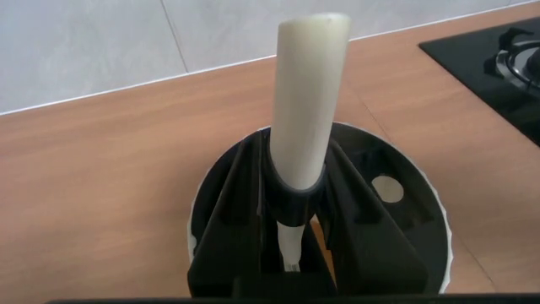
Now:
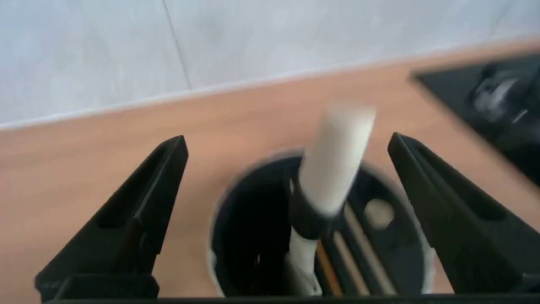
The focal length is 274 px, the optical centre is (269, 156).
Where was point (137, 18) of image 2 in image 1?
out of view
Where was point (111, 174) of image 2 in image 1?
[105, 160]
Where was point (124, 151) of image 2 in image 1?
[118, 136]
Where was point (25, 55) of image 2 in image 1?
[11, 39]
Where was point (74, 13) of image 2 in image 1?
out of view
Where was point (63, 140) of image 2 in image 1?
[57, 127]
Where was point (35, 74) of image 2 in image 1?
[24, 60]
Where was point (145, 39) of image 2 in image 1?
[134, 17]
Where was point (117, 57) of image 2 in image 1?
[107, 39]
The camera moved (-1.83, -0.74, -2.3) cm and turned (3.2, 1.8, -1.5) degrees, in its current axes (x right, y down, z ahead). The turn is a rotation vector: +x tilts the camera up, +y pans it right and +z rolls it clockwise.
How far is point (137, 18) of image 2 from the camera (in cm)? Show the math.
In image 1: out of view, so can't triangulate
Depth ≈ 52.2 cm
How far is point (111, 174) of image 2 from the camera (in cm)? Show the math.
In image 1: (105, 160)
Lens distortion: small
Without the rotation = (105, 160) rotated by (-3.2, -1.8, 1.5) degrees = (92, 171)
Disparity in x = 92 - 111 = -19 px
Pixels from centre = 92 - 269 = -177 px
Depth = (focal length * move right - pixels from centre * move ahead) / disparity = (274 * (-1.83) - (-177) * (-2.3)) / (-19) = (-501.42 - 407.1) / (-19) = -908.52 / (-19) = 47.8 cm
